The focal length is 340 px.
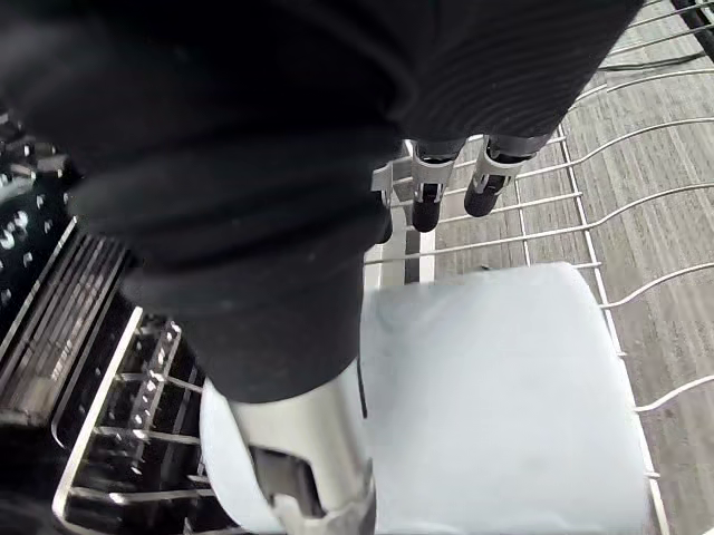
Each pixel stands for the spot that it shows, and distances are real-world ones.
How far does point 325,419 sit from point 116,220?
0.050 m

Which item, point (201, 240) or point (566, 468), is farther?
point (566, 468)

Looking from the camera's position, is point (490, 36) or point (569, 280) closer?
point (490, 36)

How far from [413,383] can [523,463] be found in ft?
0.107

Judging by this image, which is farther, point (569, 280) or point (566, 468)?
point (569, 280)

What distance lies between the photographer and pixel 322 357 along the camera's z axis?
64mm

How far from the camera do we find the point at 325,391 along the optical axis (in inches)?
2.62

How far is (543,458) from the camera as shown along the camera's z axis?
0.082 m

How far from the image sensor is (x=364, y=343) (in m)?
0.116

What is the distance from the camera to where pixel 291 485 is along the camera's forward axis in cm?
7.1

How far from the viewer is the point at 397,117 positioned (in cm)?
6.0

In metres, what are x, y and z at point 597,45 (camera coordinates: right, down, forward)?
(0.049, -0.047, 0.066)

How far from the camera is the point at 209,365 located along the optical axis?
65 millimetres

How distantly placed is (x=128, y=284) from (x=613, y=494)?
0.376 ft

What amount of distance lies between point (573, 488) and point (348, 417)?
0.059 metres

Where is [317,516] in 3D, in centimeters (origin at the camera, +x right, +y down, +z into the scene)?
(-0.7, 5.1, 7.2)

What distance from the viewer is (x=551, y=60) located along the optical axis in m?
0.065
